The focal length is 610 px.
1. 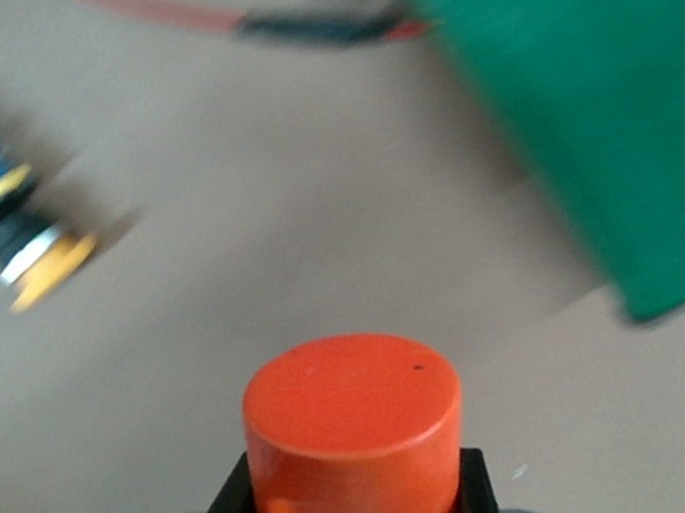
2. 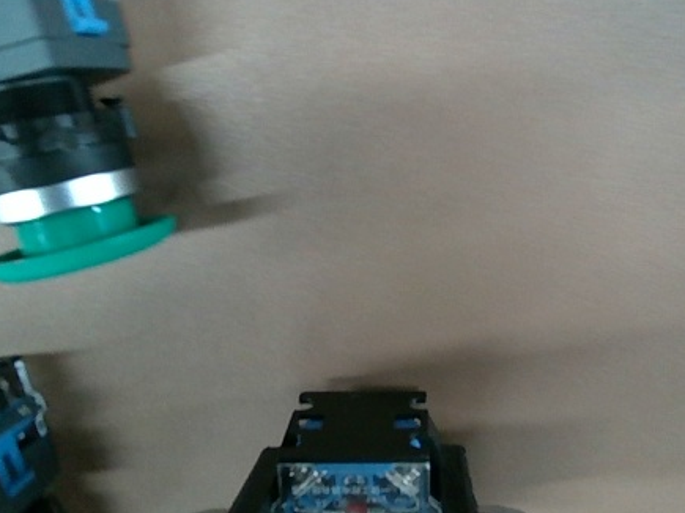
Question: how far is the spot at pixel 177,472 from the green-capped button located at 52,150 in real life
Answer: 100 mm

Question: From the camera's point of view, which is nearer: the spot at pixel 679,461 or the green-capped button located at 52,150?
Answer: The green-capped button located at 52,150

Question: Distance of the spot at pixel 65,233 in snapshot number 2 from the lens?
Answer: 132 mm

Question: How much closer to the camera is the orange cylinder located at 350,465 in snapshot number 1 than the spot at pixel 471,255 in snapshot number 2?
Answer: 35 mm

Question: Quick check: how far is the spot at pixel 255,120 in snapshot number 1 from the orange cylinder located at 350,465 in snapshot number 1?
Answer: 188 mm

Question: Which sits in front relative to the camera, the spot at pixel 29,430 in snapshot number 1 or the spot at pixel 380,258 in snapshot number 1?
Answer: The spot at pixel 380,258 in snapshot number 1

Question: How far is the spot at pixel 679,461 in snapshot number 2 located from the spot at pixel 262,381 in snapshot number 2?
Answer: 111 mm

